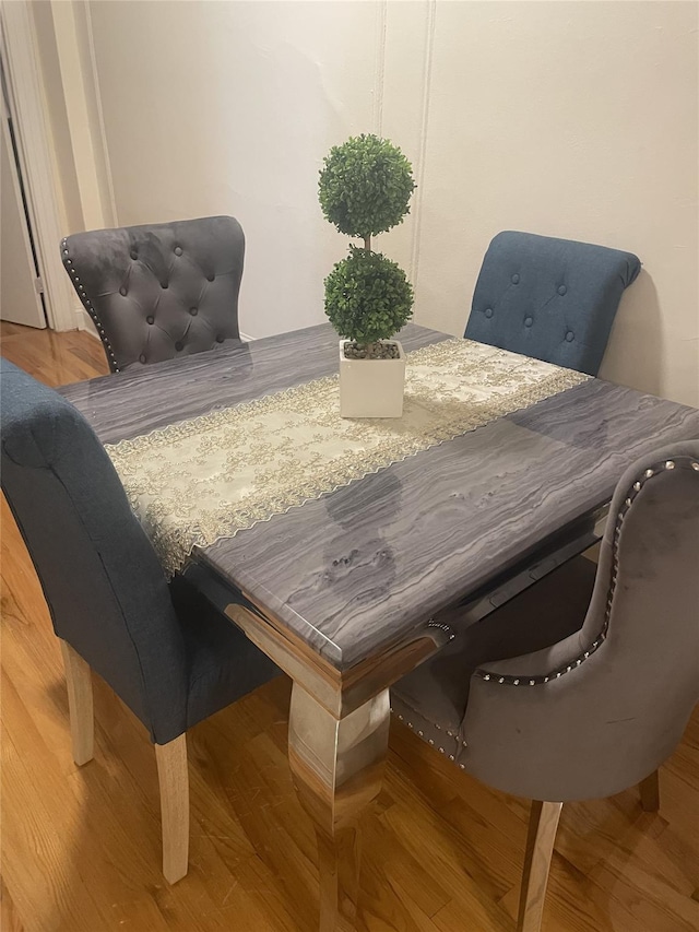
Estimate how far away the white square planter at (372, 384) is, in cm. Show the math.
Endpoints: (385, 340), (385, 419)
Physical span ≈ 15.4 cm
Span in the image = 419 - 340 = 79 px
Focal length ≈ 700 px
Distance from the camera = focal length · physical span / span in the image = 700 · 15.4 / 79 = 136.5 cm
